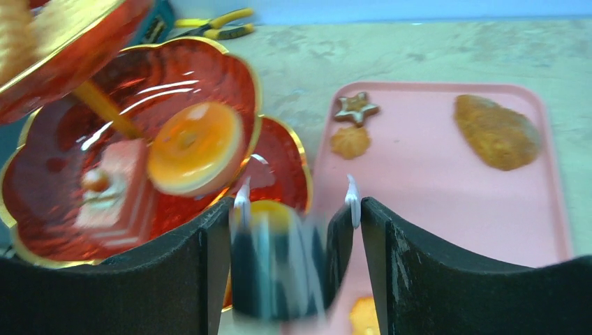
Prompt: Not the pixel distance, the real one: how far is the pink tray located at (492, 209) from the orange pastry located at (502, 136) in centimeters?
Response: 6.9 cm

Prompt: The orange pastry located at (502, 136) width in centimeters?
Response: 5.8 cm

